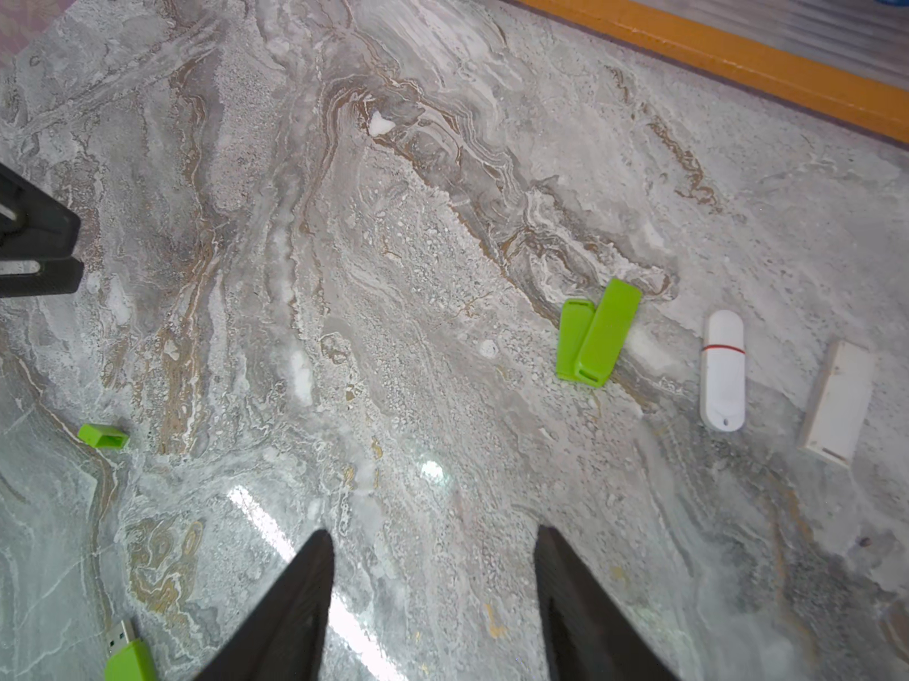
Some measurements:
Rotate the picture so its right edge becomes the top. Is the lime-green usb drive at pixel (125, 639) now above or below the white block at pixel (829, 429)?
below
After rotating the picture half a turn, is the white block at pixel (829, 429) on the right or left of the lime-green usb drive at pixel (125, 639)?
left
